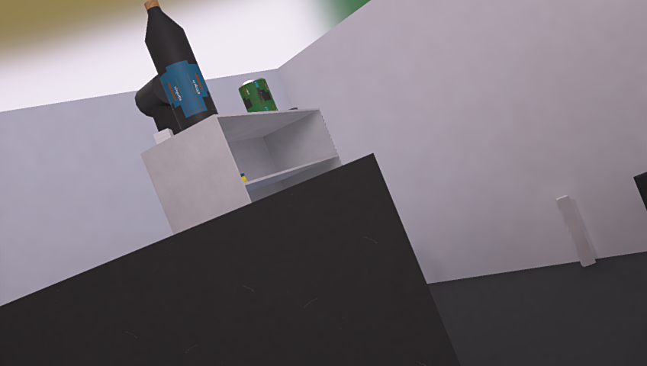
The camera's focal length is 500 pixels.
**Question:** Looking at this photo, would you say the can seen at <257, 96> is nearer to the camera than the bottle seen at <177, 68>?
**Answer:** no

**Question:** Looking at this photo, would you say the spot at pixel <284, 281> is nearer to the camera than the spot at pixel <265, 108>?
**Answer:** yes

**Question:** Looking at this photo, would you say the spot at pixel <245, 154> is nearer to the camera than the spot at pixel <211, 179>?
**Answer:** no

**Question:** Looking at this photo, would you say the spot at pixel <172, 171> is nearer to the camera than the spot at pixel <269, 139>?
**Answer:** yes

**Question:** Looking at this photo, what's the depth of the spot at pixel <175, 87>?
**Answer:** 1051 mm

